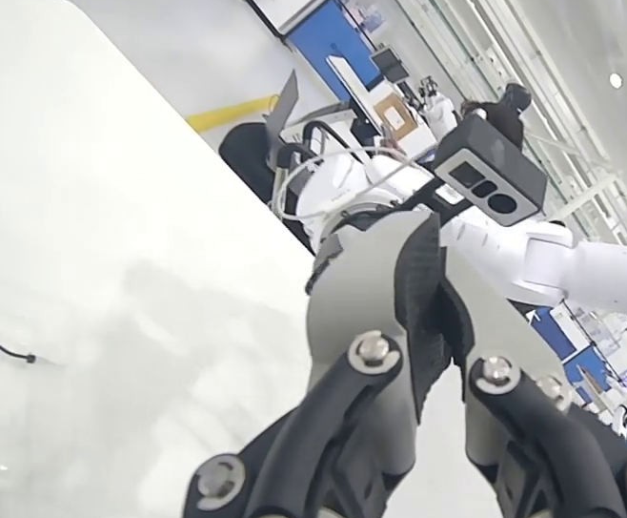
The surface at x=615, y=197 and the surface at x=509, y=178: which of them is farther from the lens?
The surface at x=615, y=197.
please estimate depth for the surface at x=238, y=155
Approx. 133.8 cm.
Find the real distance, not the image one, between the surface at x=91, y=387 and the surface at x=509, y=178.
Approx. 31.2 cm.
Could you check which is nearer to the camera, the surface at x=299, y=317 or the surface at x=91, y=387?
The surface at x=91, y=387.
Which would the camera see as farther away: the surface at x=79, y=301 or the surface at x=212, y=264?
The surface at x=212, y=264.
